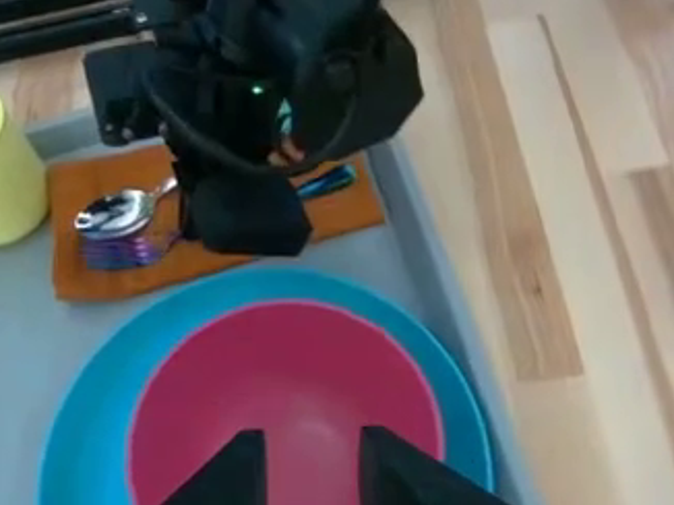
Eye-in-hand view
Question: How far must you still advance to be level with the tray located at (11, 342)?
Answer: Roughly 34.8 cm.

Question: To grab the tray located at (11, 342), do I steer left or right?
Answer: left

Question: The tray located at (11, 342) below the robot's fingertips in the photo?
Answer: No.

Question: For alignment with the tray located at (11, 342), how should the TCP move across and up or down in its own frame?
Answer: Left by 18.5 cm, then down by 10.7 cm.

